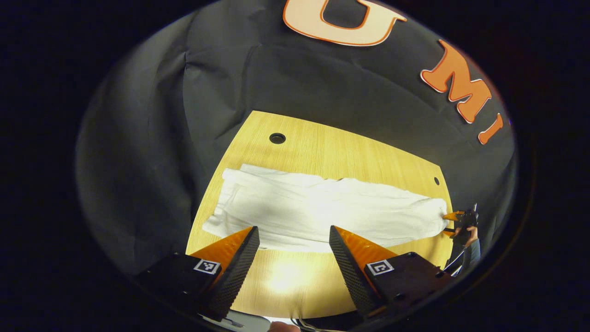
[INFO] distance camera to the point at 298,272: 268 mm
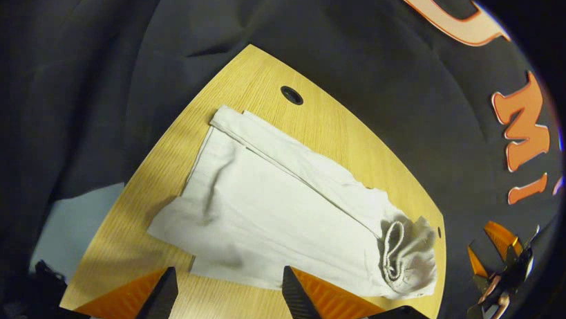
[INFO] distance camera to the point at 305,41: 478 mm
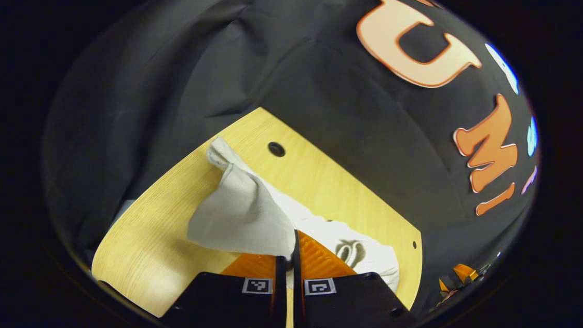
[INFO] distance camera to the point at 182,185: 268 mm
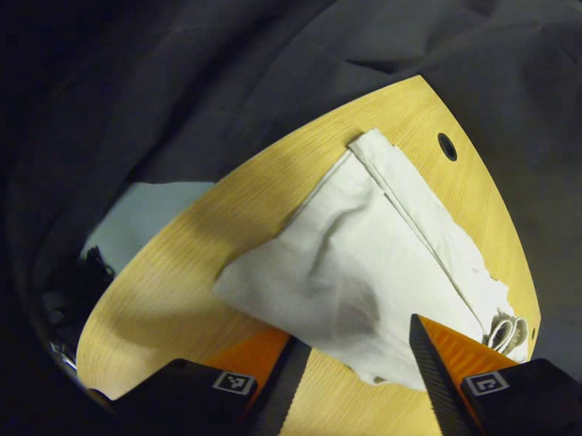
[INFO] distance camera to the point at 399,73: 336 mm
